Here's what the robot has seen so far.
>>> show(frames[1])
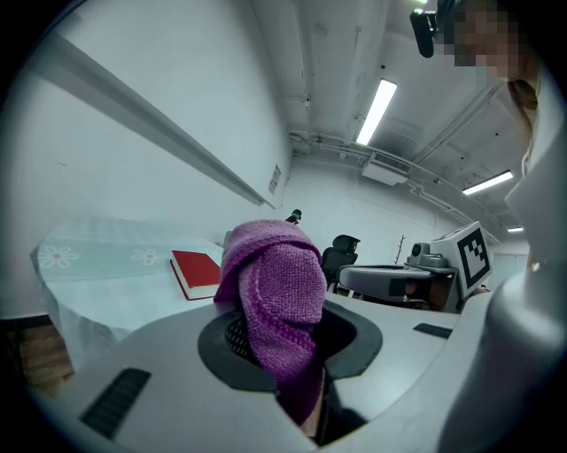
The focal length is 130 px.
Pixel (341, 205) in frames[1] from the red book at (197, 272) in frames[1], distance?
3.12 meters.
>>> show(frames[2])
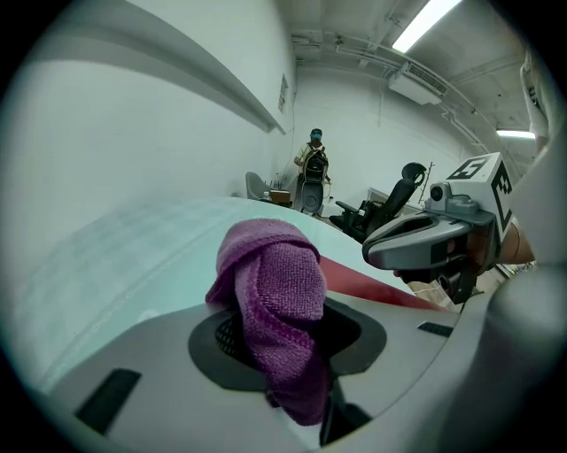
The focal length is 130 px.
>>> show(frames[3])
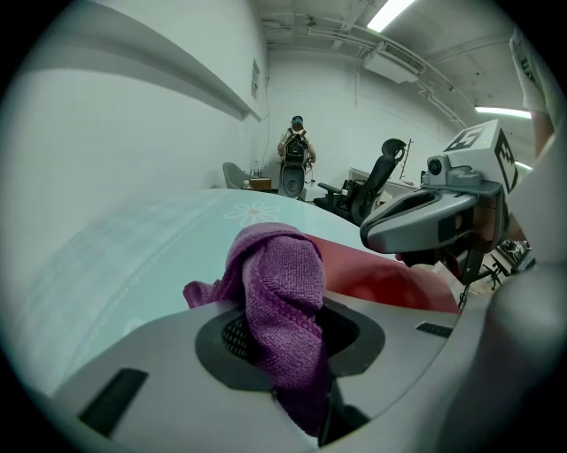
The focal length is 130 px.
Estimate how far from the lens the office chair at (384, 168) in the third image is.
0.81 meters.
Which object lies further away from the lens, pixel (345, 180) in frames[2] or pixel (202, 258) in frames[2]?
Pixel (345, 180) in frames[2].
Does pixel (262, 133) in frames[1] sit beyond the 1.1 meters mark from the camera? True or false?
True.
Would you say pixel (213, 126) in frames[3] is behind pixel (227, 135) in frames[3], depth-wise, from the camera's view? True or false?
False.
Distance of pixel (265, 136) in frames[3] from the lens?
2.18 meters.
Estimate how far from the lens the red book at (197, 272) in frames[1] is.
0.39 meters.
